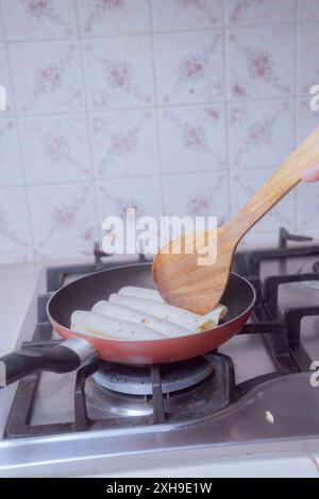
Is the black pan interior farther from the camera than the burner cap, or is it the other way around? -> The black pan interior.
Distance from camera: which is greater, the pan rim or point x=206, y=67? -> Point x=206, y=67, it's more distant.
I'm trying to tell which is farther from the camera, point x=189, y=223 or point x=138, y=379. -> Point x=189, y=223 is deeper.
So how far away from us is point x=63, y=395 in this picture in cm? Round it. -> 76 centimetres or so.
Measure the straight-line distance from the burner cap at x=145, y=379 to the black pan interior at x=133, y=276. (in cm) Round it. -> I get 24 centimetres.
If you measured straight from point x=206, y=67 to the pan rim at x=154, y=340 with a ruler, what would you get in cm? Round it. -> Around 46 centimetres.
